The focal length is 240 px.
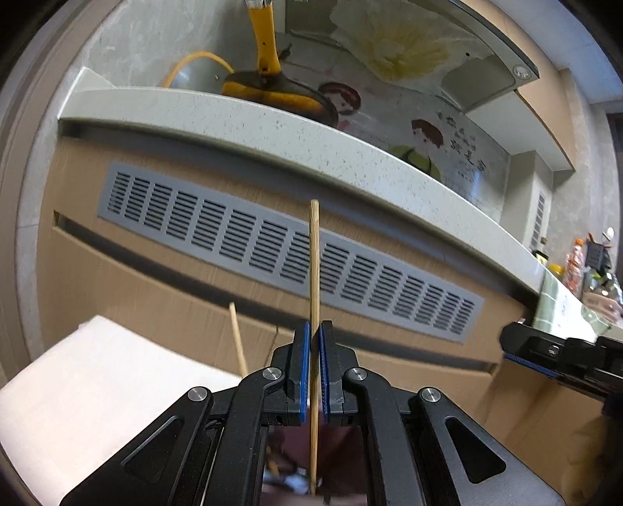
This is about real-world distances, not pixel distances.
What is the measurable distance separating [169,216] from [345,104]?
810 millimetres

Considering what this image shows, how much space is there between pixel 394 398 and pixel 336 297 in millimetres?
219

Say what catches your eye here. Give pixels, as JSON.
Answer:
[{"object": "wooden chopstick", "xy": [314, 273]}]

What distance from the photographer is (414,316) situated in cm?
30.0

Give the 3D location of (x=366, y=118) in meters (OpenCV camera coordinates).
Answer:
(0.206, -0.553, 0.781)

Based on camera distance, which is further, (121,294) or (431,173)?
(431,173)

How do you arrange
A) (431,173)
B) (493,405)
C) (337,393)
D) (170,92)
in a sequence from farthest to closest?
(431,173)
(493,405)
(170,92)
(337,393)

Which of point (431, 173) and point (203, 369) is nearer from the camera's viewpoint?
point (203, 369)

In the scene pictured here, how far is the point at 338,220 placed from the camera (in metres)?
0.27

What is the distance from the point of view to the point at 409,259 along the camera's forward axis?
0.29 meters

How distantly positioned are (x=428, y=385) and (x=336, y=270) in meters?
0.26

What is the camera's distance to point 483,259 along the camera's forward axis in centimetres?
28.8

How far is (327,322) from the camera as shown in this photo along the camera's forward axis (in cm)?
11.7

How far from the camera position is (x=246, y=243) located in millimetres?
263

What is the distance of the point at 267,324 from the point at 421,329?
0.21 metres

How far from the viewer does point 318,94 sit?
0.39 meters

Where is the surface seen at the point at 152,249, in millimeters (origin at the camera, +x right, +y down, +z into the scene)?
(-200, -17, 251)

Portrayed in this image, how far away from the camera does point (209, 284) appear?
268mm
